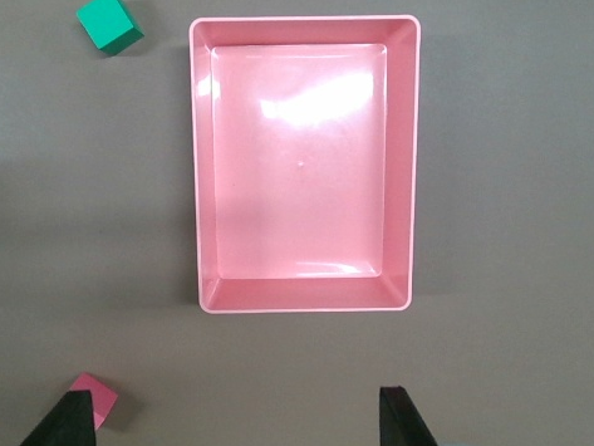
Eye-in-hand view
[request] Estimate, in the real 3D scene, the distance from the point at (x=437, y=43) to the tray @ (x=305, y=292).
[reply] 350 millimetres
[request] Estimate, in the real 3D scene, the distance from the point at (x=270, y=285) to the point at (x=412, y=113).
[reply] 274 millimetres
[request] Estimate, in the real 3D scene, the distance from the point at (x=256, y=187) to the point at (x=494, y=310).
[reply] 363 millimetres
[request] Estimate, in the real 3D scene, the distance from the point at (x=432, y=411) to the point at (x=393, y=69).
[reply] 471 millimetres
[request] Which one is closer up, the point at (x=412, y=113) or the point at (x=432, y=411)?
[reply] the point at (x=412, y=113)
